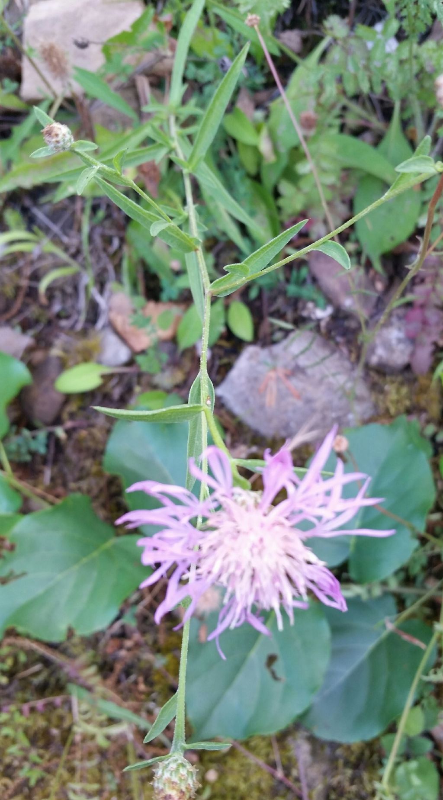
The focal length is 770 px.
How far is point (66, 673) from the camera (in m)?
0.263
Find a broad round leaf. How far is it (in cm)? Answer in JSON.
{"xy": [257, 675], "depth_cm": 23.1}
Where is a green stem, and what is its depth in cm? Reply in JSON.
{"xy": [324, 238], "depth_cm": 14.8}
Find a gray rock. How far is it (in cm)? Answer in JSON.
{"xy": [295, 386], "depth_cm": 25.3}
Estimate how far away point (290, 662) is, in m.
0.229
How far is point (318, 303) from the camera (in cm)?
24.8
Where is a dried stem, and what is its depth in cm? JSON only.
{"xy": [295, 126], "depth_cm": 20.3}
